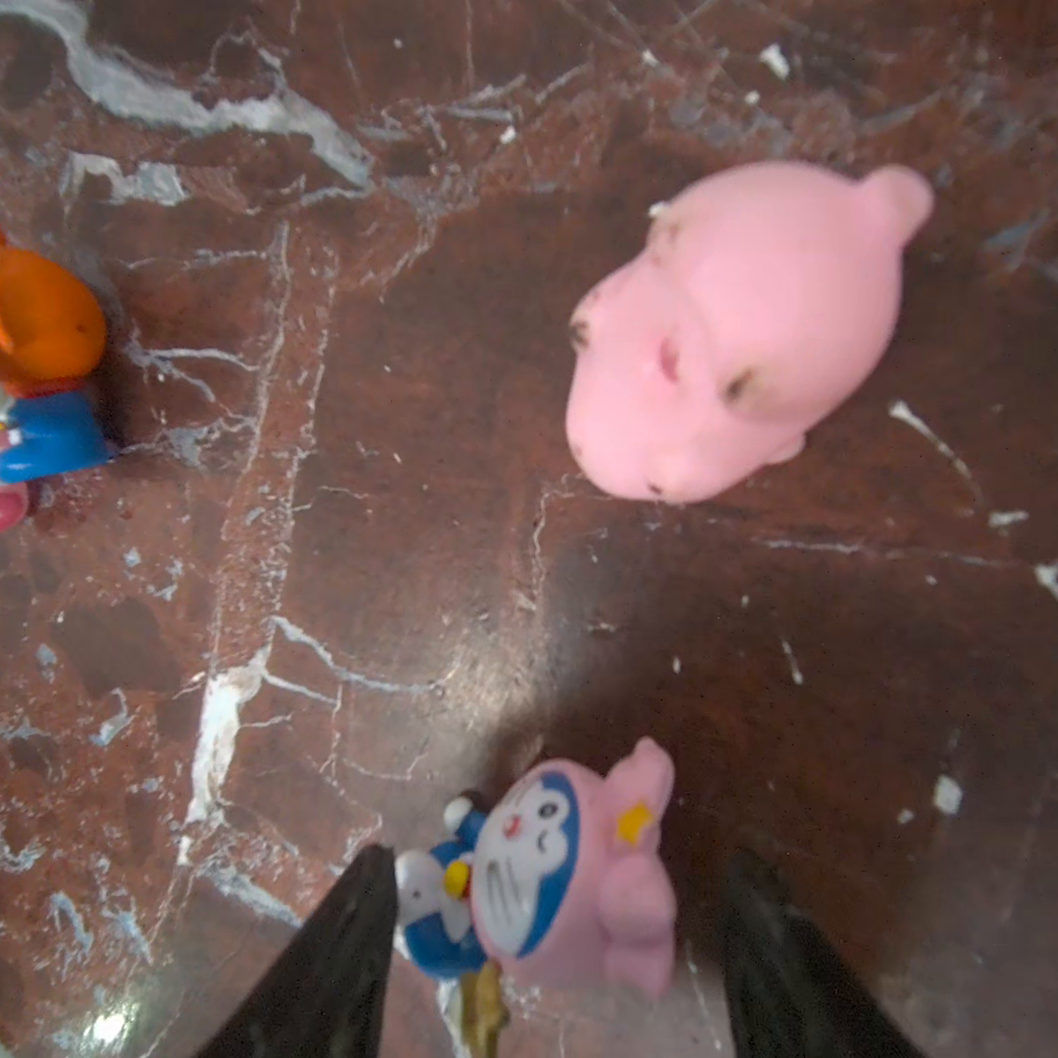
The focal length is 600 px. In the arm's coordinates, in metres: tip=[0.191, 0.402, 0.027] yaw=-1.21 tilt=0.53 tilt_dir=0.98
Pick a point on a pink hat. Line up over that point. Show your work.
Pink hat: pixel (626, 895)
Going straight down, the gripper lands at: (543, 873)
Gap right in the image ≈ 0.015 m
Gap up in the image ≈ 0.005 m (measured in the arm's xy plane; from this camera angle, the point appears below the landing spot)
Image right, in the arm's axes = (cos(yaw), sin(yaw)) = (cos(-1.21), sin(-1.21)) = (0.353, -0.936)
Image up, in the arm's axes = (-sin(yaw), cos(yaw)) = (0.936, 0.353)
Move = gap right × image right + gap up × image up = 0.015 × (0.353, -0.936) + 0.005 × (0.936, 0.353) = (0.010, -0.012) m
Target = tip + move = (0.191, 0.402) + (0.010, -0.012) = (0.201, 0.390) m
Length of the move = √(0.010² + (-0.012)²) = 0.016 m
Already lined up (within 0.02 m)? 0.016 < 0.02, so yes
